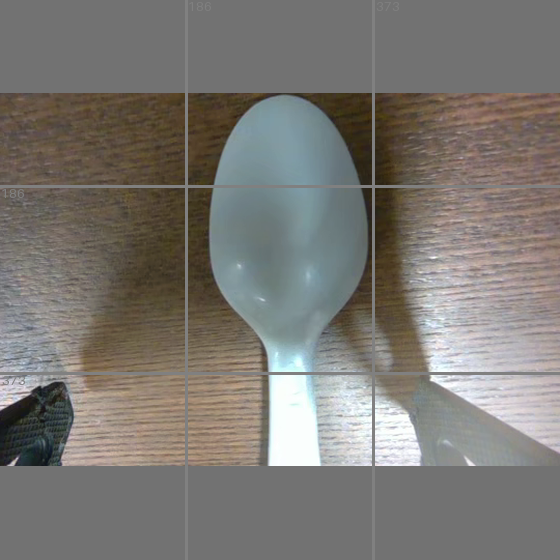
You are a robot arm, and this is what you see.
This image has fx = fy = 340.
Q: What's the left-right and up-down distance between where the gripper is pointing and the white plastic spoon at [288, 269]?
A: Needs 1.2 cm right and 4.4 cm up to point at the white plastic spoon at [288, 269].
